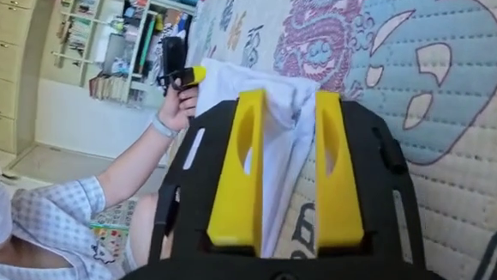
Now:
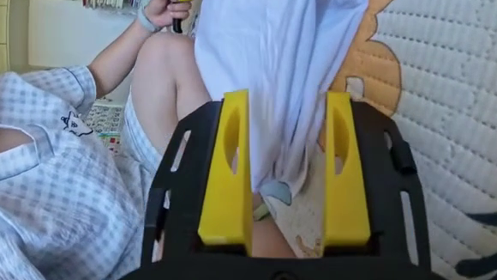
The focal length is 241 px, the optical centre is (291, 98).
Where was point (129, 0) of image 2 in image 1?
[134, 95]
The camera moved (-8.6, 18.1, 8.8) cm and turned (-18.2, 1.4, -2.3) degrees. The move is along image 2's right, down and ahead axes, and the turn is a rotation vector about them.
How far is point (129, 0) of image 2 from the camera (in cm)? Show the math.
Match in image 1: (134, 95)
Lens distortion: too large to triangulate
Estimated depth: about 198.3 cm
